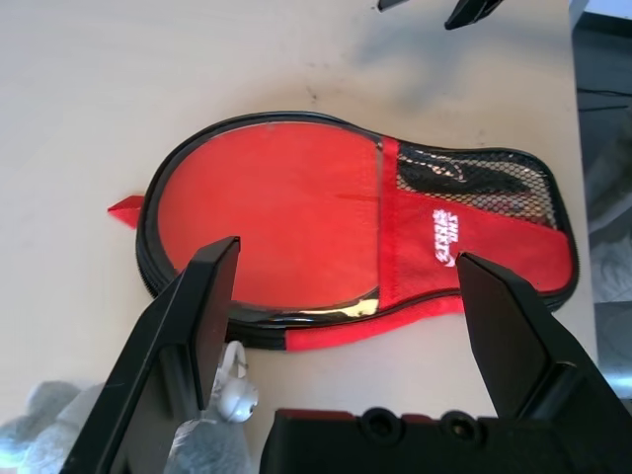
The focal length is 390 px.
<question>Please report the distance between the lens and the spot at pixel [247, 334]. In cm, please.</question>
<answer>23.7 cm</answer>
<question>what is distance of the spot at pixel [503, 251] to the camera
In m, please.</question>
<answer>0.275 m</answer>
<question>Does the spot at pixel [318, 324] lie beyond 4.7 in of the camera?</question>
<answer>yes</answer>
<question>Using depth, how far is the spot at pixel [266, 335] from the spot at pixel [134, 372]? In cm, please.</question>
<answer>17.0 cm</answer>
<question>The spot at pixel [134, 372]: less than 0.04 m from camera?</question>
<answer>no</answer>
